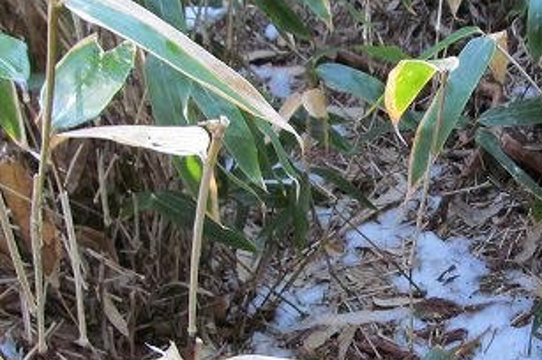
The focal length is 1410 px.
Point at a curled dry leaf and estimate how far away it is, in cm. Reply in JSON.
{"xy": [149, 138], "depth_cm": 90.3}
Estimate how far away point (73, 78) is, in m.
1.052
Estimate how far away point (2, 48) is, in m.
1.029
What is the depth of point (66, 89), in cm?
104.3
